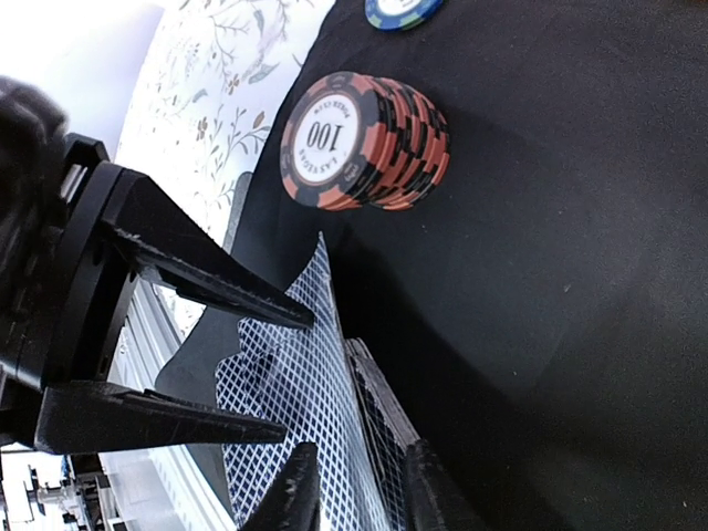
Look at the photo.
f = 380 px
<question>For this image, determine the depth of the spot at x=551, y=135. Report lengths in millimetres.</question>
<answer>~87 millimetres</answer>
<question>What distance separates the spot at x=634, y=111 from the camera in millimetres?</question>
<answer>~71 millimetres</answer>
<question>Estimate the distance that separates the spot at x=551, y=135 and the spot at x=634, y=111. Report lengths in millimetres.</question>
<answer>~24 millimetres</answer>
<question>Order the spot at x=623, y=66 and the spot at x=250, y=55 by distance to the camera: which is closest?</question>
<answer>The spot at x=623, y=66</answer>
